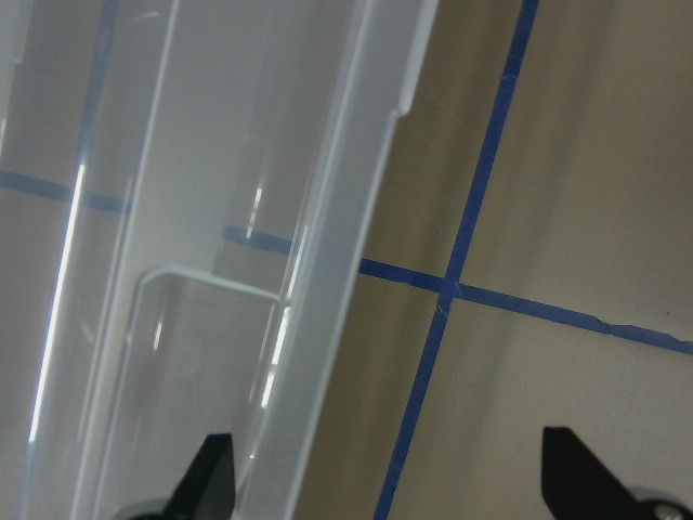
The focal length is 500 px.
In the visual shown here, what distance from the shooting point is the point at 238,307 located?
12.71 inches

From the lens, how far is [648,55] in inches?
12.15

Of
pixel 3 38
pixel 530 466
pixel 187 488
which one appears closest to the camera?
pixel 187 488

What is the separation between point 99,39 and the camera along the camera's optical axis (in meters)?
0.295

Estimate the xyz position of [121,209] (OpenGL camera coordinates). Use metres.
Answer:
(-0.140, 0.031, -0.311)

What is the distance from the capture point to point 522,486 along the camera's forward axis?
0.349 metres

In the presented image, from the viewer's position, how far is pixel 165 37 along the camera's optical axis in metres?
0.297

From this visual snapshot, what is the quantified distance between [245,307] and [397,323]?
9.9 centimetres

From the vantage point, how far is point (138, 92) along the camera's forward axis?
301 mm

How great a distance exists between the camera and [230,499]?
13.8 centimetres

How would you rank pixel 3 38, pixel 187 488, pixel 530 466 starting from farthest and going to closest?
pixel 530 466, pixel 3 38, pixel 187 488

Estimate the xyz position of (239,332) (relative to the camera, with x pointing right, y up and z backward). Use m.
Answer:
(-0.070, -0.046, -0.325)

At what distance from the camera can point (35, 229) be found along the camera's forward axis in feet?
1.016

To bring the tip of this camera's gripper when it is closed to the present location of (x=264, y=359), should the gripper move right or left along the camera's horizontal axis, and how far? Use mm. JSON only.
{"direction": "left", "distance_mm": 67}

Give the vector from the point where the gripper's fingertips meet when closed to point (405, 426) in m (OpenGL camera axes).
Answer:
(0.026, -0.054, -0.179)

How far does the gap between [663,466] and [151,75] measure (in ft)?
1.400

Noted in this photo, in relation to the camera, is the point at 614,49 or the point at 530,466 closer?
the point at 614,49

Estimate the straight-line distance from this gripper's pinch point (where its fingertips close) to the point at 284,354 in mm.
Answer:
177

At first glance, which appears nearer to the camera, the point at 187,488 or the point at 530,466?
the point at 187,488

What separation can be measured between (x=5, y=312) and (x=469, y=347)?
0.298m

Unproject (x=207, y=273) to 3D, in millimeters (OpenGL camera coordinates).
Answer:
(-89, -9, -319)

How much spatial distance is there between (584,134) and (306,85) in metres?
0.175

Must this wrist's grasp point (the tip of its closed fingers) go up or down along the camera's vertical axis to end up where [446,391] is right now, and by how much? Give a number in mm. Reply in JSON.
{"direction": "down", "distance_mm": 30}

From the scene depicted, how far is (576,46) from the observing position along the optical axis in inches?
12.06

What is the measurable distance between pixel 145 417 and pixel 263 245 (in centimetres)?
13.9

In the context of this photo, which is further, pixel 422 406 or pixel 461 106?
pixel 422 406

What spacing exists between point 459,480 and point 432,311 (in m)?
0.122
